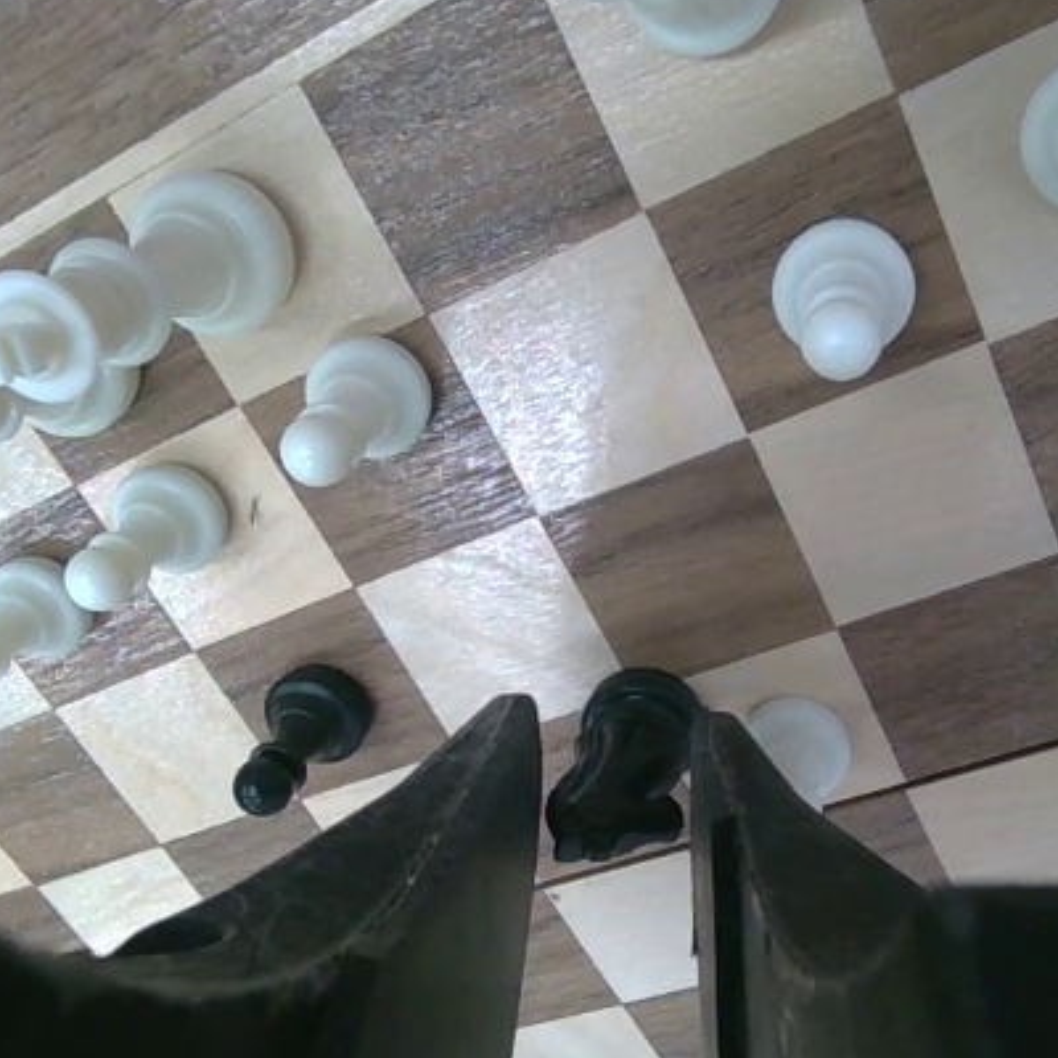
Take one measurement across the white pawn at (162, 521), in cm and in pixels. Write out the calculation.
Physical size ~ 2.3 cm
Endpoints: (63, 571), (217, 494)
Apparent size = sqrt((217 - 63)**2 + (571 - 494)**2) = 172 px
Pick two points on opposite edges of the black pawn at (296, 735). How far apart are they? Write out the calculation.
Physical size ~ 2.4 cm
Endpoints: (237, 795), (353, 679)
Apparent size = sqrt((353 - 237)**2 + (795 - 679)**2) = 164 px
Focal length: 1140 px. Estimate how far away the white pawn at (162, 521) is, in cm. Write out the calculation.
Distance = focal length * physical size / apparent size = 1140 * 2.3 / 172 = 15.2 cm
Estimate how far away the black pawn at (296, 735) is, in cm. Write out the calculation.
Distance = focal length * physical size / apparent size = 1140 * 2.4 / 164 = 16.7 cm
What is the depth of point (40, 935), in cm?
21.0
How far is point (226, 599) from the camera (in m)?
0.167
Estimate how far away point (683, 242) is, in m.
0.133
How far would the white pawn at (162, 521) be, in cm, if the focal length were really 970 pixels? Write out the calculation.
Distance = focal length * physical size / apparent size = 970 * 2.3 / 172 = 13.0 cm
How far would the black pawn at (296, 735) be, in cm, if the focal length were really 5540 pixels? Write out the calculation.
Distance = focal length * physical size / apparent size = 5540 * 2.4 / 164 = 81.1 cm
